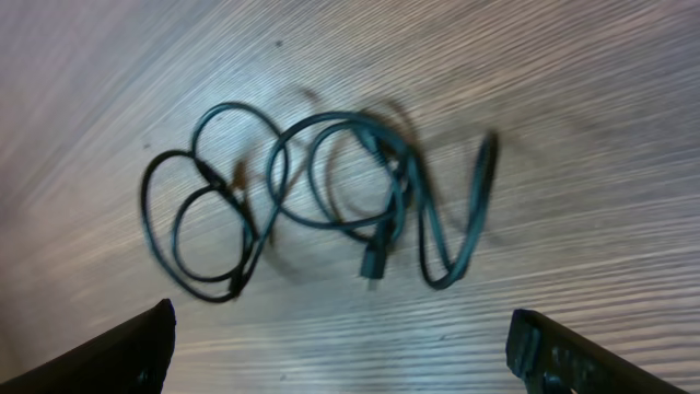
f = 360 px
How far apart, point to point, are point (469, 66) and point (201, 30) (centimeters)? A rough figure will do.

about 22 centimetres

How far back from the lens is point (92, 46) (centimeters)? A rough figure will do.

about 36 centimetres

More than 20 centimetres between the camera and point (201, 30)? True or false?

true

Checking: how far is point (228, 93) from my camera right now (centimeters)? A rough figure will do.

about 30 centimetres

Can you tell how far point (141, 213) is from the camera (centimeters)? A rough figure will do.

about 38 centimetres

